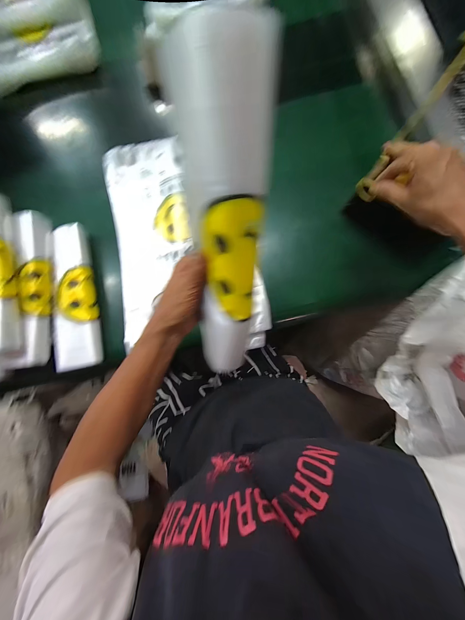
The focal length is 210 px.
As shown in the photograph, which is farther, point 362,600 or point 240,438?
point 240,438

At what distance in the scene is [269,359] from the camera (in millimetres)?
515

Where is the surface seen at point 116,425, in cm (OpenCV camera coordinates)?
(-14.5, 14.3, 26.2)

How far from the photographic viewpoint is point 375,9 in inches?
19.16

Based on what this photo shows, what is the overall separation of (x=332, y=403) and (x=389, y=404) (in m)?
0.70

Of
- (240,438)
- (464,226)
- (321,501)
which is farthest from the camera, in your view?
(240,438)

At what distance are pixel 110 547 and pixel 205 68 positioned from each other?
38.9 centimetres

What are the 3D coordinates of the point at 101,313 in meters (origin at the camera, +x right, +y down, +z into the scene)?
(-0.292, 0.007, 0.462)

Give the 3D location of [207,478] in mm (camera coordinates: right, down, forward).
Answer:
(-29, 198, 248)

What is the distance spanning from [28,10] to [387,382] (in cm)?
112.8

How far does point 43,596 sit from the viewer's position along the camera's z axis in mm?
172

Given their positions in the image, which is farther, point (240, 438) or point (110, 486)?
point (240, 438)

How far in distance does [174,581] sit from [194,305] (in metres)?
0.24

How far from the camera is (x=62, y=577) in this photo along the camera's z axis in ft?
0.58

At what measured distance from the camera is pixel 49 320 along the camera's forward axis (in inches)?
17.12

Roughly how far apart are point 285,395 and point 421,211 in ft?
1.11

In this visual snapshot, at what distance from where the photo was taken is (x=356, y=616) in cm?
12.3

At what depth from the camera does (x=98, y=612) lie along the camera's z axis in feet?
0.52

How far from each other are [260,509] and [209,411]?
10.09 inches

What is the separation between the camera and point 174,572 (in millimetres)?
173

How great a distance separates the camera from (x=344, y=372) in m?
0.81

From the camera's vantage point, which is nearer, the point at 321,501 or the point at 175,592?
the point at 175,592

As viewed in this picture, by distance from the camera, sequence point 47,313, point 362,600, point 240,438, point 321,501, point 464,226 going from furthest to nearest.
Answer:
point 47,313, point 240,438, point 464,226, point 321,501, point 362,600
